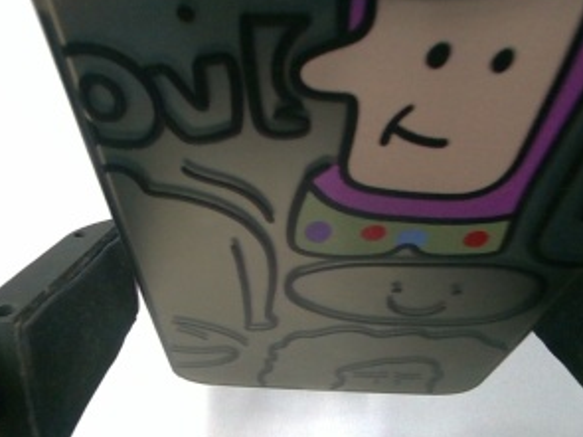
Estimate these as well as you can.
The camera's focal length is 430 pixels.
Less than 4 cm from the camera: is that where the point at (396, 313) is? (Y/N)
N
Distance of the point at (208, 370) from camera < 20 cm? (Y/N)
Y
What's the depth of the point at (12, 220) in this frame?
16.1 cm
